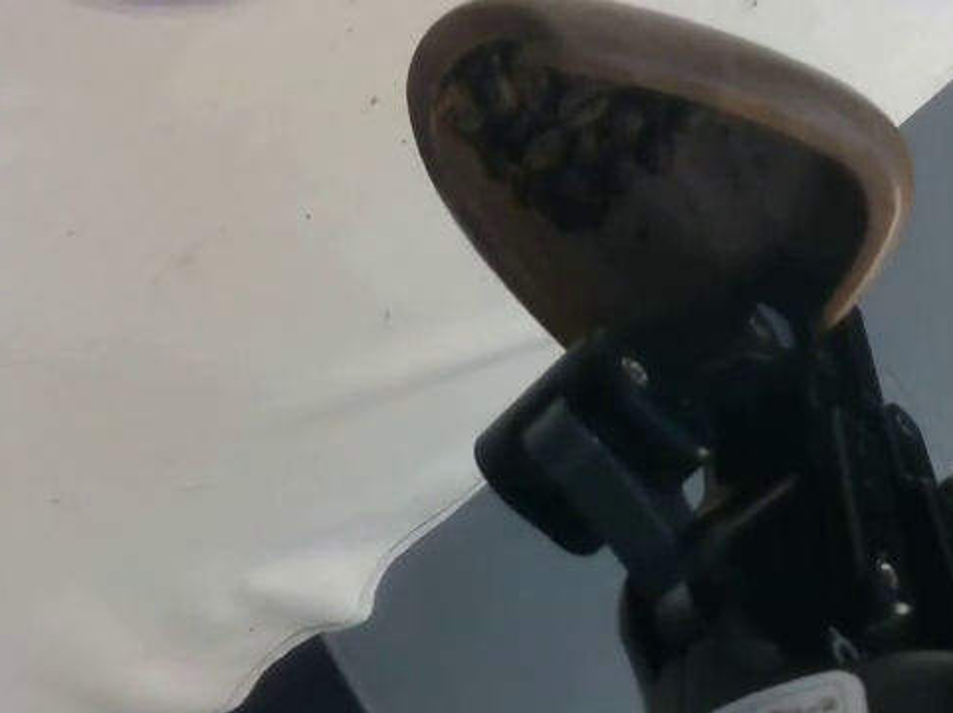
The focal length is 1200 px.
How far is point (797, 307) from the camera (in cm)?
20.9
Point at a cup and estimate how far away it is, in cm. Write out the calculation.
Pixel: (662, 169)
Edge pixels: (428, 174), (912, 174)
Size in pixels = 912 - 428 = 484 px
Actual size ≈ 8.1 cm
Distance from the camera = focal length · actual size / size in pixels = 1200 · 8.1 / 484 = 20.1 cm
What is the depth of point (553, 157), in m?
0.21
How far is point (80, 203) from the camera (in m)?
0.39
